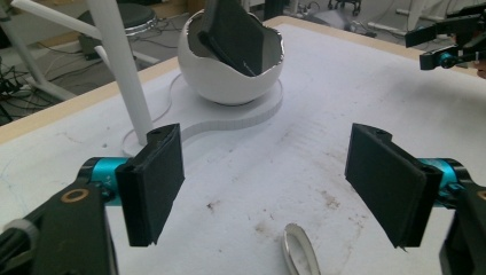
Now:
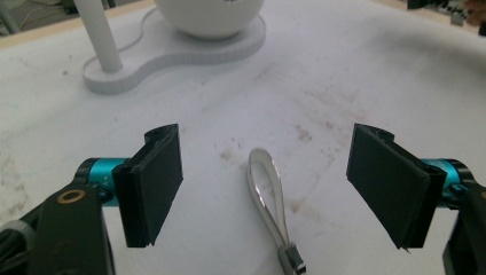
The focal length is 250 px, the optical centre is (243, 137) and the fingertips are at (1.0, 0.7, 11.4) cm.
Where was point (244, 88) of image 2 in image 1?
[269, 153]
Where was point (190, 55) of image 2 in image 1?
[217, 122]
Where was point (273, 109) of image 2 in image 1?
[299, 175]
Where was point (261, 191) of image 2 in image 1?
[297, 265]
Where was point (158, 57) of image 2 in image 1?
[188, 126]
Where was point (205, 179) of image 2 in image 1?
[243, 255]
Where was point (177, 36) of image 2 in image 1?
[202, 103]
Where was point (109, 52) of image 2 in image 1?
[143, 121]
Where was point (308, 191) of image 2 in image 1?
[343, 264]
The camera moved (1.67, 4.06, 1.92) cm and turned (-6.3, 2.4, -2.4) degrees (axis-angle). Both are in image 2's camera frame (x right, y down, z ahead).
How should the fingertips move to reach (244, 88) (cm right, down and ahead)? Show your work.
In image 1: (269, 153)
Lens distortion: small
Without the rotation = (269, 153) rotated by (6.3, -2.4, 2.4) degrees = (258, 126)
Disparity in y = 126 - 88 = 38 px
Pixels from centre = 126 - 137 = -11 px
Depth = (focal length * move down - pixels from centre * move ahead) / disparity = (250 * 4.06 - (-11) * 1.92) / 38 = (1015 - (-21.12)) / 38 = 1036.12 / 38 = 27.3 cm
Right of the camera = (x - centre x) * depth / focal length = (244 - 243) * 27.3 / 250 = 0.1 cm
Down from the camera = (y - centre y) * depth / focal length = (88 - 137) * 27.3 / 250 = -5.4 cm
Offset = (right, down, depth) - fingertips = (0.1, -5.4, 27.3) - (1.0, 0.7, 11.4) = (-0.9, -6.1, 15.9) cm
Would closing now pinch that exact spot? no
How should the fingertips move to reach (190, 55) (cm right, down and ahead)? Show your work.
In image 1: (217, 122)
Lens distortion: small
Without the rotation = (217, 122) rotated by (6.3, -2.4, 2.4) degrees = (207, 93)
Disparity in y = 93 - 55 = 38 px
Pixels from centre = 93 - 137 = -44 px
Depth = (focal length * move down - pixels from centre * move ahead) / disparity = (250 * 4.06 - (-44) * 1.92) / 38 = (1015 - (-84.48)) / 38 = 1099.48 / 38 = 28.9 cm
Right of the camera = (x - centre x) * depth / focal length = (190 - 243) * 28.9 / 250 = -6.1 cm
Down from the camera = (y - centre y) * depth / focal length = (55 - 137) * 28.9 / 250 = -9.5 cm
Offset = (right, down, depth) - fingertips = (-6.1, -9.5, 28.9) - (1.0, 0.7, 11.4) = (-7.1, -10.2, 17.5) cm
Would closing now pinch that exact spot? no
